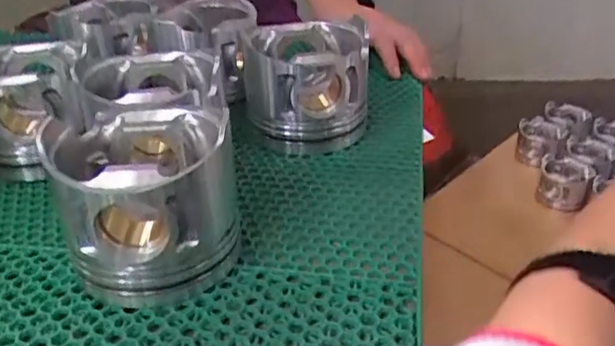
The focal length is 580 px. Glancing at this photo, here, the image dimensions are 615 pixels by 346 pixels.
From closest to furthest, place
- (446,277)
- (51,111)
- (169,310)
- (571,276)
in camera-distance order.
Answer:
(571,276), (169,310), (51,111), (446,277)

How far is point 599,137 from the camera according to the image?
1.47 m

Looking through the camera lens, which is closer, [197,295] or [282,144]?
[197,295]

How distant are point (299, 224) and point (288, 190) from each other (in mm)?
43

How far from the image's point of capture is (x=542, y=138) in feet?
5.17

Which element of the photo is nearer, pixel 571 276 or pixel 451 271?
pixel 571 276

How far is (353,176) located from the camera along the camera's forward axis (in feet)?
1.59

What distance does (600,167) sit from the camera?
4.356 feet

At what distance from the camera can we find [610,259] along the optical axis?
259 millimetres

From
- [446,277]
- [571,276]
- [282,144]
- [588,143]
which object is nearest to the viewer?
[571,276]

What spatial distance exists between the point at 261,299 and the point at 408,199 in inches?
6.18

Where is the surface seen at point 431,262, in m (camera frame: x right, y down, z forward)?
(0.260, 0.189, 1.218)

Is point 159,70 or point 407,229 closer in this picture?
point 407,229

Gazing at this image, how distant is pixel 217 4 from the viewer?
563mm

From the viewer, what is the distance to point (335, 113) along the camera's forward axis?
50.9 centimetres

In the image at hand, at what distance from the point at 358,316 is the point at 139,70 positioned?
26.6cm

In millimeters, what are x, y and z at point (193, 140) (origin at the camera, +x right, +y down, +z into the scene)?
(-76, -22, 389)

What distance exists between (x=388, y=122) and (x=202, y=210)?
269 mm

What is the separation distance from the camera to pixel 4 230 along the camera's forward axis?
433mm

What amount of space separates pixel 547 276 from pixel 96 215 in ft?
0.78

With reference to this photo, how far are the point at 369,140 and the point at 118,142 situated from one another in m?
0.24

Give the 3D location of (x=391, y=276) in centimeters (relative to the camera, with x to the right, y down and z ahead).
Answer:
(5.5, 6.9, 38.2)

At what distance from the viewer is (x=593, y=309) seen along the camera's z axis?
240mm
